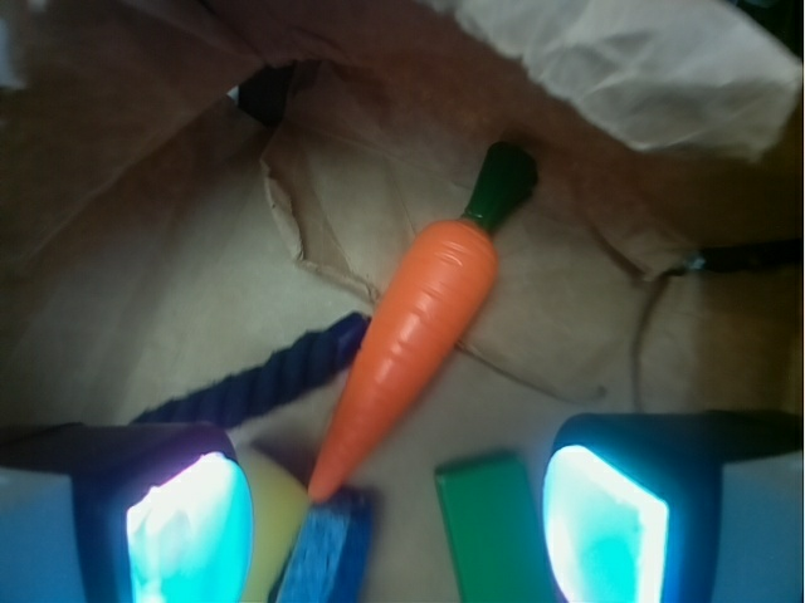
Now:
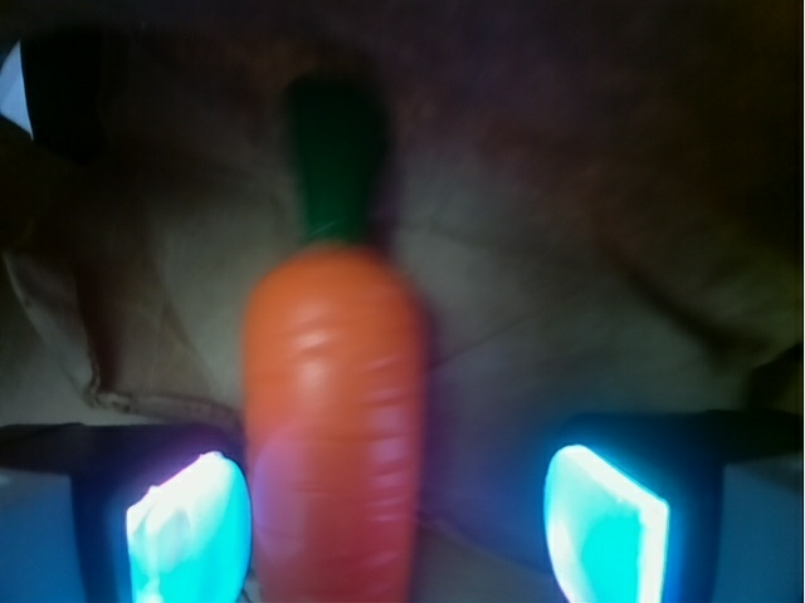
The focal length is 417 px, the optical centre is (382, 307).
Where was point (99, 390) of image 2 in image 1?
[303, 258]
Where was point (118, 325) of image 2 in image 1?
[305, 226]
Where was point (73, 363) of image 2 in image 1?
[293, 242]
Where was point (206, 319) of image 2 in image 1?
[347, 229]
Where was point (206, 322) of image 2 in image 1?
[347, 230]
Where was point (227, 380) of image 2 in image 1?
[358, 263]
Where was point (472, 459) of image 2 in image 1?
[488, 316]
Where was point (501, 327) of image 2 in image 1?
[511, 248]
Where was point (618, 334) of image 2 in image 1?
[573, 258]
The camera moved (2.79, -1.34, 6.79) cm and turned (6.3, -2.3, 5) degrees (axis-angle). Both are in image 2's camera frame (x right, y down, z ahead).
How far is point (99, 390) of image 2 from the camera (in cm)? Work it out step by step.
In image 1: (303, 258)
Lens distortion: too large to triangulate
Estimated depth ≈ 6.8 cm
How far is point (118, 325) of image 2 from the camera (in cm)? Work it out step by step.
In image 1: (305, 226)
Lens distortion: too large to triangulate
Estimated depth ≈ 7.7 cm
